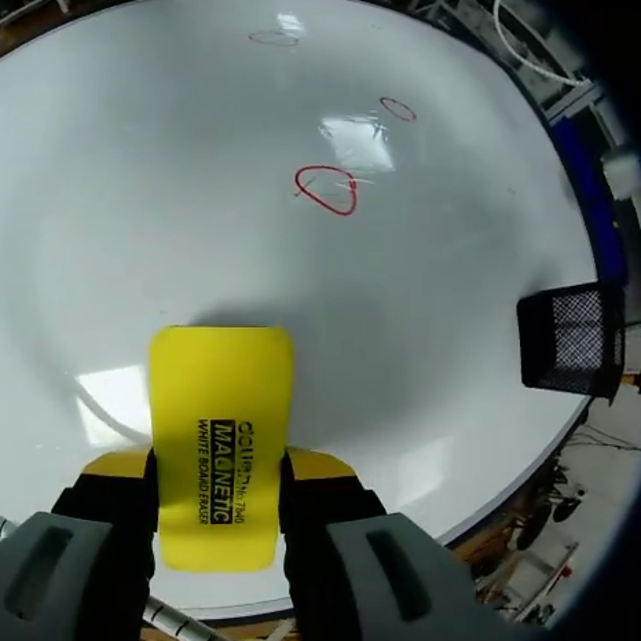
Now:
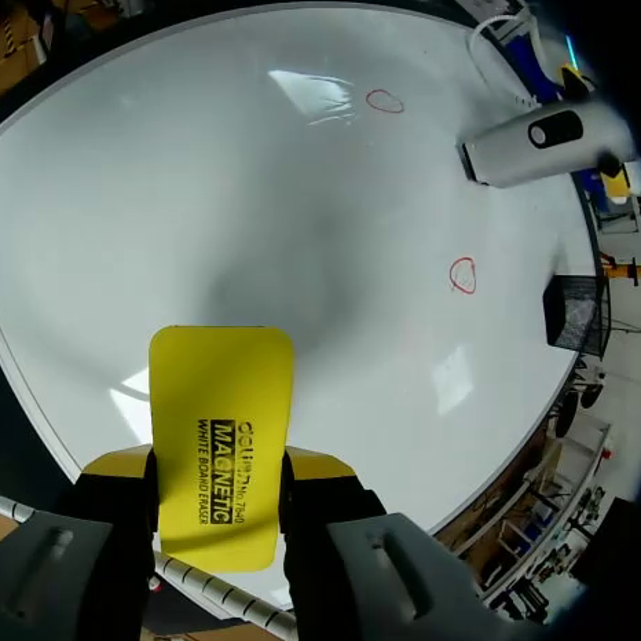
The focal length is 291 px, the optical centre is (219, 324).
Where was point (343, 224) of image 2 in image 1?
[148, 113]
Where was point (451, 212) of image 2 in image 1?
[325, 122]
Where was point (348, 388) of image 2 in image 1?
[85, 269]
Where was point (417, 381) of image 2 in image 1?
[195, 302]
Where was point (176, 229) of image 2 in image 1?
[29, 121]
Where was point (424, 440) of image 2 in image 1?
hidden
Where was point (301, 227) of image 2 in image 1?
[108, 115]
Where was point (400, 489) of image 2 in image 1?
hidden
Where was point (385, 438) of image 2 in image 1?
[126, 373]
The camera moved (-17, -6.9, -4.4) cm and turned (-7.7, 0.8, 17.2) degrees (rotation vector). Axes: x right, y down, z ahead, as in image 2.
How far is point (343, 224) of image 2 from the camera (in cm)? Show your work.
Same point in image 1: (148, 113)
Lens distortion: too large to triangulate
Depth by eye ≈ 17.1 cm
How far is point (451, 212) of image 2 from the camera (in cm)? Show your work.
Same point in image 1: (325, 122)
Lens distortion: too large to triangulate
Depth by eye ≈ 16.8 cm
